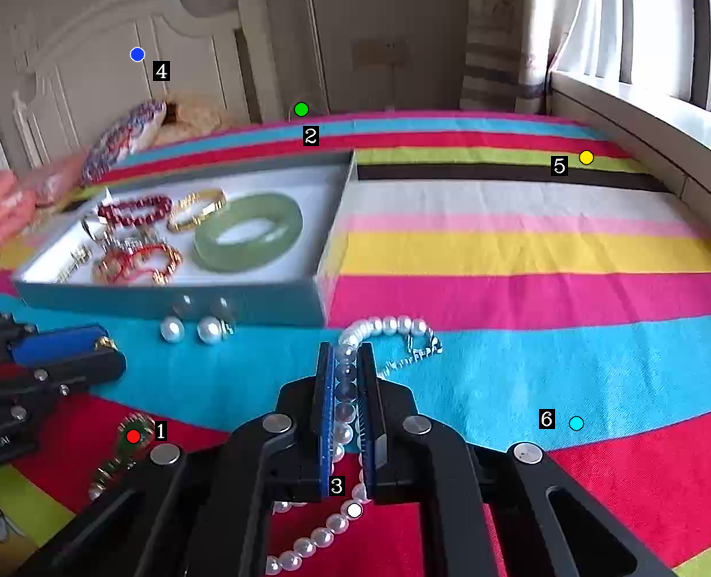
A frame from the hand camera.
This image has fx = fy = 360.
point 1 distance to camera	132 millimetres
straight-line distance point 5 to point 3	415 millimetres
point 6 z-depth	124 millimetres
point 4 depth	960 millimetres
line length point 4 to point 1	1465 millimetres
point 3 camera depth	110 millimetres
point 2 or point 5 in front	Point 5
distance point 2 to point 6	1180 millimetres
